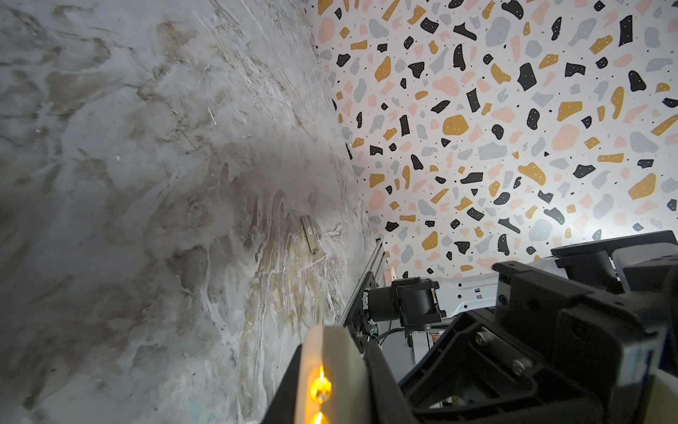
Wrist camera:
In this photo, does the spot at 341,306 lie less than 21 inches from the point the shot was taken from? Return a boolean.
Answer: true
I need to know which of the spot at 544,245 and the spot at 259,283 is farther from the camera.
Answer: spot at 544,245
what depth is the spot at 583,320 at
Use inches.
Answer: 3.7
which of the spot at 193,184 and the spot at 303,368 does the camera see from farther away
Answer: spot at 193,184
Measure how far the spot at 341,306 and the spot at 259,283 are from each other. Use inches.
Answer: 7.9
Range to the spot at 111,115, in inches?
Answer: 6.6
Can you estimate how far the spot at 303,368 is from the spot at 583,320, in inches?
Answer: 4.3
